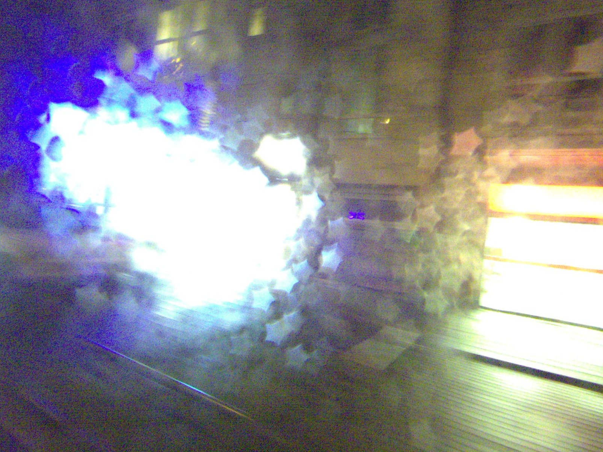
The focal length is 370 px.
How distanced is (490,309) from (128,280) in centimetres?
832

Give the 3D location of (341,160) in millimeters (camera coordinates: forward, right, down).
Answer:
(10148, 1072, -1691)

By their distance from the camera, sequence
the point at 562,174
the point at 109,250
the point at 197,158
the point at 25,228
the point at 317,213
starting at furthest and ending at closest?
the point at 197,158 → the point at 562,174 → the point at 109,250 → the point at 25,228 → the point at 317,213

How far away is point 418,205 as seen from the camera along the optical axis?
9070 mm

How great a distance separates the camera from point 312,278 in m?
3.98

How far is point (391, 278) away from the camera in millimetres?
5983

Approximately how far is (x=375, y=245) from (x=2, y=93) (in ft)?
27.8

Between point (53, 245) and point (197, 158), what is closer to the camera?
point (53, 245)

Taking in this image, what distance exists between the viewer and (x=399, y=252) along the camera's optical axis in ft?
19.6

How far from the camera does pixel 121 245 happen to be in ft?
23.3

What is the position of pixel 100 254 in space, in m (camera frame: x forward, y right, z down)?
(6.74, -3.73, 0.51)

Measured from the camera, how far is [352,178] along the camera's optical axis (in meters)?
9.99

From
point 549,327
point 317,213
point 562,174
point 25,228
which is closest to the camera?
point 317,213

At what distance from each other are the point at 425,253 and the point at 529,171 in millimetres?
4702

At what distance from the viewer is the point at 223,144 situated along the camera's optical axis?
13302mm

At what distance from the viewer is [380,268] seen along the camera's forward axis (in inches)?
240

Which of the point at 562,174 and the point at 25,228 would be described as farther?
the point at 562,174

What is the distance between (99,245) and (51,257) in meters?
0.85

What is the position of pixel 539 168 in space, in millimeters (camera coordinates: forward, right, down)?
(8700, 5367, -1235)

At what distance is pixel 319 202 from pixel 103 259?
4899 millimetres

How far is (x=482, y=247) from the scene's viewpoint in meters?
9.13

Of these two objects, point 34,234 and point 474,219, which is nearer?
point 34,234

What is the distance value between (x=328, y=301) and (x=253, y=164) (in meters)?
7.11
